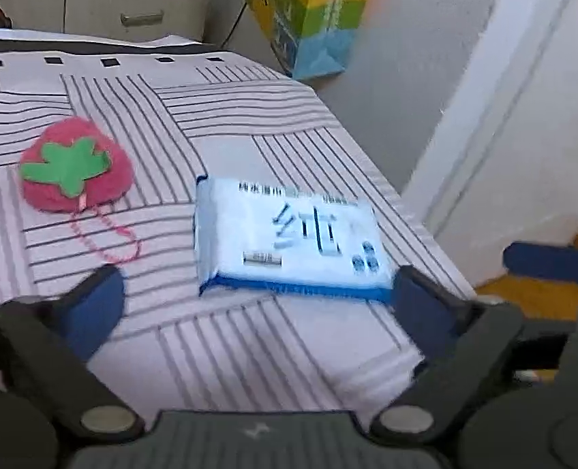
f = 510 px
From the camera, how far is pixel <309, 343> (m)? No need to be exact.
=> 0.28 m
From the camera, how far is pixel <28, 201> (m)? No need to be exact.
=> 0.27 m
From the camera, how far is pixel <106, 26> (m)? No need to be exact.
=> 0.96 m
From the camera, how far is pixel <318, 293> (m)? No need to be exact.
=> 0.30 m
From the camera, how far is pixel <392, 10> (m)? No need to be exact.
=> 0.68 m
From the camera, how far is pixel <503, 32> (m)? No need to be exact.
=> 0.58 m
